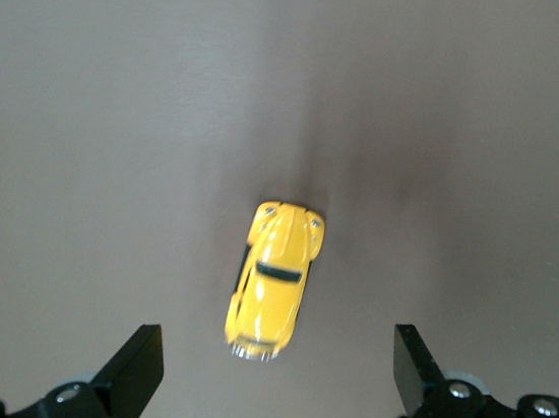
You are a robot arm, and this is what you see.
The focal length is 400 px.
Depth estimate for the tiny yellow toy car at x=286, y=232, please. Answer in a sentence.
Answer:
The range from the camera to the tiny yellow toy car at x=286, y=232 is 24.6 centimetres.
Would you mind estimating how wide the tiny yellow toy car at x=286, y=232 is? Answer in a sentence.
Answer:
Width-wise, the tiny yellow toy car at x=286, y=232 comes in at 4.3 centimetres.
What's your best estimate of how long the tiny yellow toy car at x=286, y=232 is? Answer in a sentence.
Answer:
From one end to the other, the tiny yellow toy car at x=286, y=232 is roughly 10.6 centimetres.
